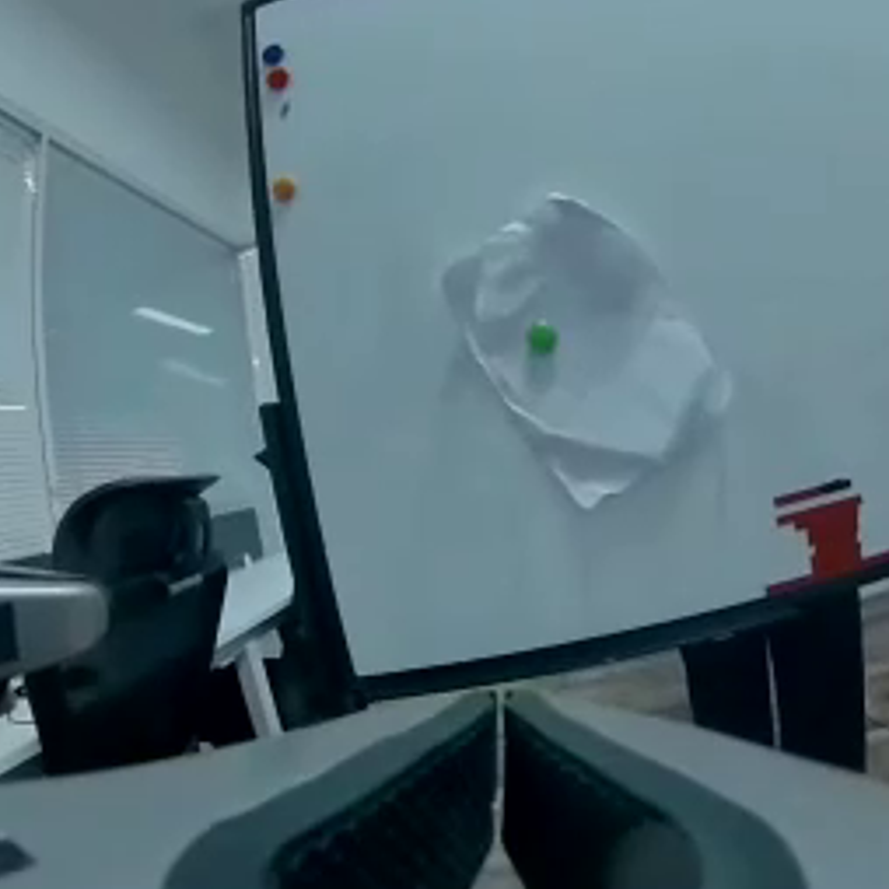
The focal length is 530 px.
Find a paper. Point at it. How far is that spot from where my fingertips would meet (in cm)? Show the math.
Where the fingertips would meet: at (466, 683), depth ~ 10.7 cm
Paper: at (624, 383), depth ~ 52.0 cm
Forward = object depth - fingertip depth = 52.0 - 10.7 = 41.3 cm
Right of the fingertips ~ 13.3 cm
Down from the fingertips ~ -10.5 cm
Straight-line distance = sqrt(forward**2 + right**2 + down**2) = sqrt(41.3**2 + 13.3**2 + (-10.5)**2) = 44.6 cm
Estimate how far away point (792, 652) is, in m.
0.998
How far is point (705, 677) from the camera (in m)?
1.115
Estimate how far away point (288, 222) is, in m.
0.553
